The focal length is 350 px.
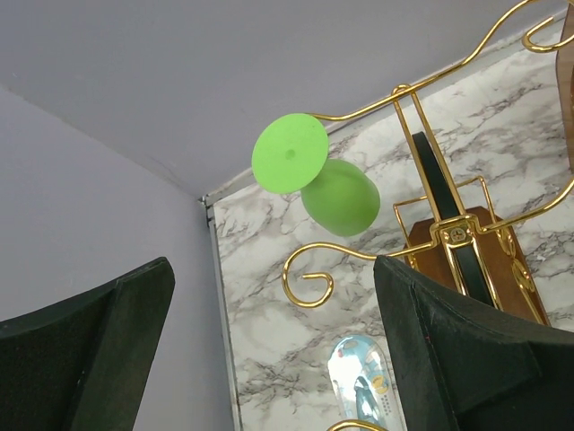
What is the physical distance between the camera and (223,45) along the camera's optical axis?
0.482 metres

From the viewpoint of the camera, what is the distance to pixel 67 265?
1.399 ft

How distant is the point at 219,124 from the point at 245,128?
4.7 cm

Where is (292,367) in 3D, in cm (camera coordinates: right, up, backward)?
(0.4, -21.8, -51.8)

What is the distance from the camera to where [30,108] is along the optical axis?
47.7 centimetres

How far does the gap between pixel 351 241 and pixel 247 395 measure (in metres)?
0.283

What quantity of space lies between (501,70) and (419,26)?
14.7 cm

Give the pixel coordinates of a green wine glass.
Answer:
[339, 195]

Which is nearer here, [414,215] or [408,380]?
[408,380]

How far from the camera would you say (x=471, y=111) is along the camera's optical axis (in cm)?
53.5

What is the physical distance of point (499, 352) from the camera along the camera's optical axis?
0.207 ft

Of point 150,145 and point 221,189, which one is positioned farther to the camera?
point 221,189

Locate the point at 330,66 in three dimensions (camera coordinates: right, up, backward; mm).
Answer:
(63, 240, -549)

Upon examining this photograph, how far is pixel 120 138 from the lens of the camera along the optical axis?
57.4 cm

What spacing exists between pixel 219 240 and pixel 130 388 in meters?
0.572

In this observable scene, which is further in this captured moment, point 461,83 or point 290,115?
point 461,83

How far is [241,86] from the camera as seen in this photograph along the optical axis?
0.546m

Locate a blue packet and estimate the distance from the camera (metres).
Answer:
(363, 386), 0.462 metres

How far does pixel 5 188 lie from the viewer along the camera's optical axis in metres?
0.400
